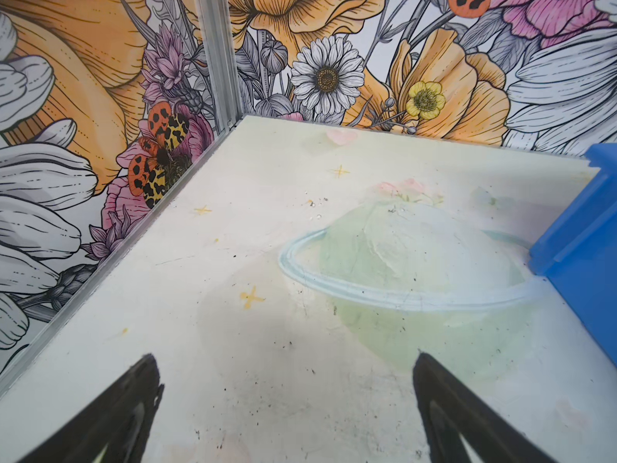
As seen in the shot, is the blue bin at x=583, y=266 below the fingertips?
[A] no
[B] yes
A
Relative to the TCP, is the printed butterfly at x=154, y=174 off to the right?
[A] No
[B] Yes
A
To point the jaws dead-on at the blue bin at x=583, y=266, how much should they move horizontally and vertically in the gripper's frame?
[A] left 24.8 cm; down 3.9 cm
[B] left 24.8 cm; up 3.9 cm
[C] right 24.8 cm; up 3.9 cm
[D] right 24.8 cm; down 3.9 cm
D
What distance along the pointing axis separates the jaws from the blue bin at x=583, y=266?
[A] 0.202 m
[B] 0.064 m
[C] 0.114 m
C
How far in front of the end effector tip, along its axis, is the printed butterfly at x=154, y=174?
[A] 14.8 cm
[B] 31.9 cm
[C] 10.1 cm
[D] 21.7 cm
B
